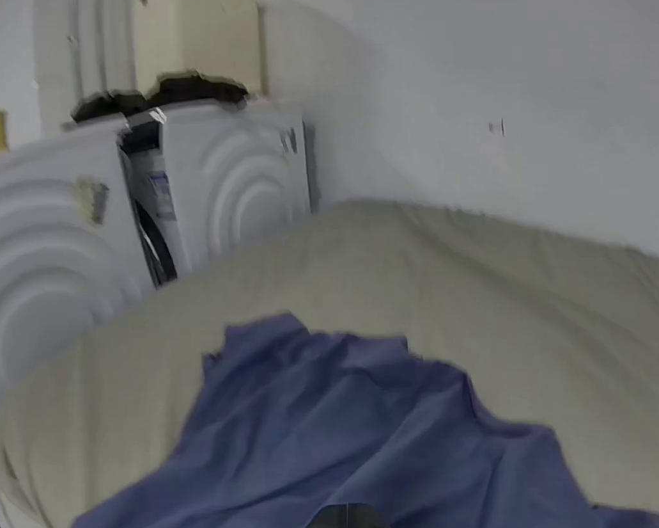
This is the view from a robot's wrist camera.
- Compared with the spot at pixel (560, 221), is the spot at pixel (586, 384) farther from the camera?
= No
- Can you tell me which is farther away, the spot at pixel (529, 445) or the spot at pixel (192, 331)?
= spot at pixel (192, 331)
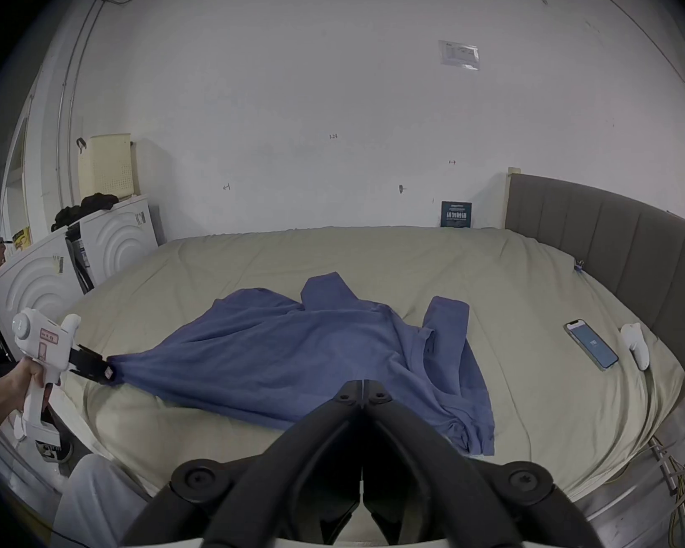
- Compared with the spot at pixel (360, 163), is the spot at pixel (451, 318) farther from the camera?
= No
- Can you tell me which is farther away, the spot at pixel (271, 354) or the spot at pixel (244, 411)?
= spot at pixel (271, 354)
